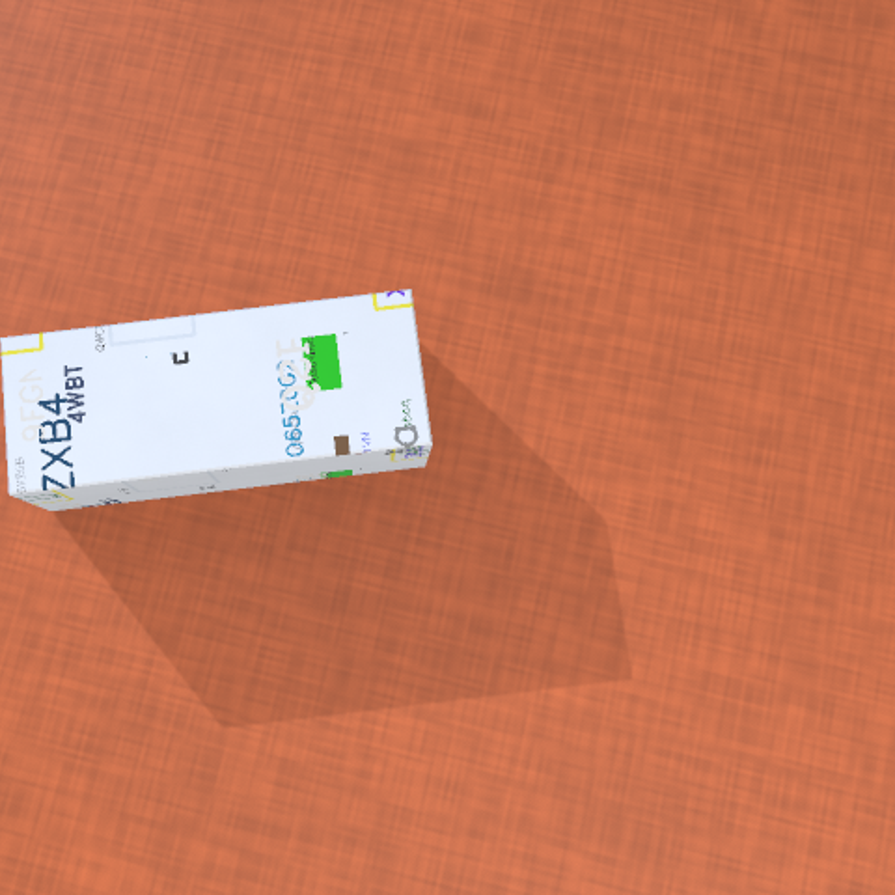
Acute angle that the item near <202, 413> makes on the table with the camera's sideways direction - 8 degrees
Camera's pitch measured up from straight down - 11 degrees
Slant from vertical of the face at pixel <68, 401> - 90 degrees
